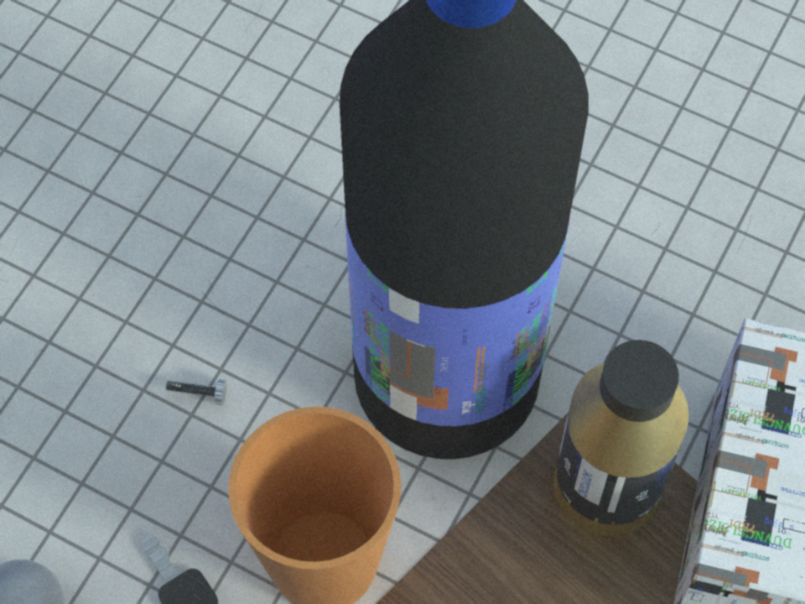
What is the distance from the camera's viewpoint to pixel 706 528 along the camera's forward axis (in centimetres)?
70.1

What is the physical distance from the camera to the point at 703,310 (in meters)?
0.831

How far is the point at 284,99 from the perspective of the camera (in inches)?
34.85

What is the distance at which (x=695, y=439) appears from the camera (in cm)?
80.1

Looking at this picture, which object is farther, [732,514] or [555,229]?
[732,514]

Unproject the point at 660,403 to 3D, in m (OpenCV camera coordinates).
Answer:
(0.101, 0.040, 0.675)

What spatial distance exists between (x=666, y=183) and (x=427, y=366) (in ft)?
0.705

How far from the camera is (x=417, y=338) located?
688mm

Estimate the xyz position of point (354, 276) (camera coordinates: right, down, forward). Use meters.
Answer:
(-0.019, -0.010, 0.693)

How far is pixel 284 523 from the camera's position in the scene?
0.771 metres

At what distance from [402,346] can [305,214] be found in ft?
0.566

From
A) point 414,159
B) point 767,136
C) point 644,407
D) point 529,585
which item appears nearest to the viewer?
point 414,159

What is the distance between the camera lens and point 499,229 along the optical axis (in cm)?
60.7

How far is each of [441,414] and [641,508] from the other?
9.7 centimetres

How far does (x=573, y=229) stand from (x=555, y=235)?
21.0cm

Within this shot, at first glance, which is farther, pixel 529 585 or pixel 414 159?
pixel 529 585

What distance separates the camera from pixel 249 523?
71.0 cm
